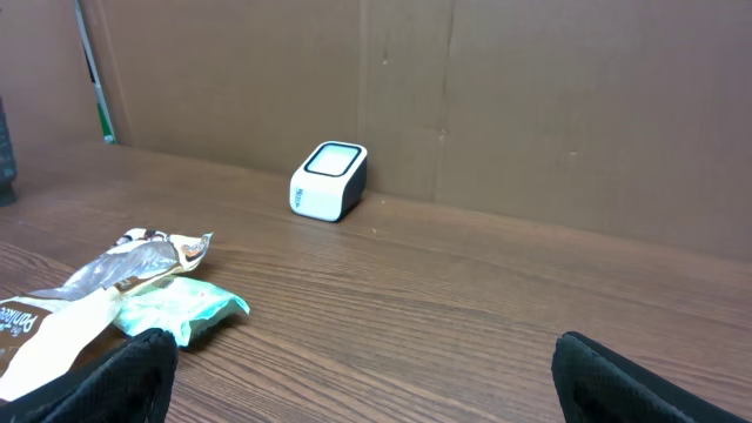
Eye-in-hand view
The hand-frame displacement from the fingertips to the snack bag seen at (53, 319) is 267 mm to the left, 142 mm down and 175 mm forward.
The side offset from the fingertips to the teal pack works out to 174 mm to the left.
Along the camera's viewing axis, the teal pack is 342 mm out.
